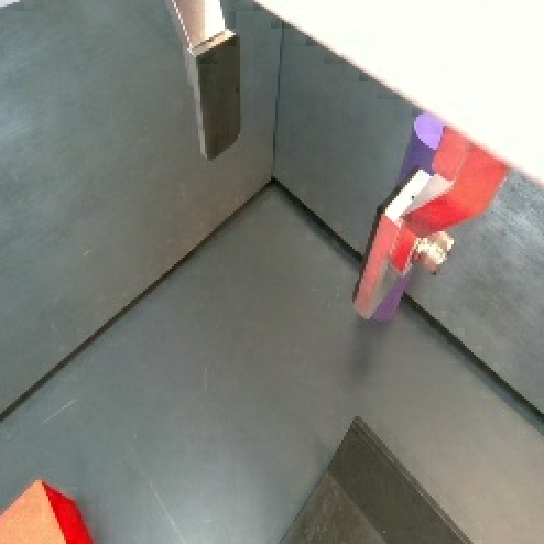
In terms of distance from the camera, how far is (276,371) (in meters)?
0.31

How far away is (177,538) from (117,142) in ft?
0.85

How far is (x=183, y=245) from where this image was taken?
35.6cm

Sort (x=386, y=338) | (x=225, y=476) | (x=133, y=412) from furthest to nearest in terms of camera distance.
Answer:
(x=386, y=338) → (x=133, y=412) → (x=225, y=476)

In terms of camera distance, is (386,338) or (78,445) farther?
(386,338)

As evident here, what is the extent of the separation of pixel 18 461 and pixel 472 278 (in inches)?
15.64

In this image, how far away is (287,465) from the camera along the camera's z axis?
0.885ft

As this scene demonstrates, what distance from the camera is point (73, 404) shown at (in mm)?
288

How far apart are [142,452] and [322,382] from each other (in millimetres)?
156

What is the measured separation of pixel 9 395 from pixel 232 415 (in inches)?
7.29

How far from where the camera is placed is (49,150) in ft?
0.95

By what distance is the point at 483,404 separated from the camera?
0.973 feet

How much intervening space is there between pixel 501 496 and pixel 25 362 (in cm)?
39.0

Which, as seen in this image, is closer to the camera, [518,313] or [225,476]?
[225,476]

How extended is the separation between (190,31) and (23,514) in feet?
0.76

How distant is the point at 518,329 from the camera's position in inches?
11.48

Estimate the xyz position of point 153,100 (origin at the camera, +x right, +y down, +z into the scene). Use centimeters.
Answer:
(-11.6, -12.6, 33.5)

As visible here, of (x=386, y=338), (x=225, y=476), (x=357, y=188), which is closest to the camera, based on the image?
(x=225, y=476)

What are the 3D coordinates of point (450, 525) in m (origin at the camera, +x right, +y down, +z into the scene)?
(0.114, 0.122, 0.220)

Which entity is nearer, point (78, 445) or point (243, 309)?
point (78, 445)

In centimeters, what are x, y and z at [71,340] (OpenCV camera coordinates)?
(-17.9, 4.6, 30.2)

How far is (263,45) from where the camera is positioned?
40.0cm

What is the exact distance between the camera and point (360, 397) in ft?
0.98
